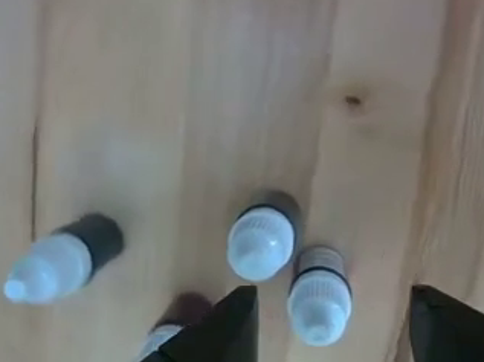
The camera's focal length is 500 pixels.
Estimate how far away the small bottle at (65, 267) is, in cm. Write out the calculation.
Physical size ≈ 1.8 cm
Edges: (47, 235), (77, 288)
Size in pixels = √((77 − 47)² + (288 − 235)²) = 61 px
Depth = focal length × physical size / size in pixels = 500 × 1.8 / 61 = 14.8 cm
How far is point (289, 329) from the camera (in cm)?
17.5
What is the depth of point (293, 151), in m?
0.161
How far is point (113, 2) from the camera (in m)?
0.153
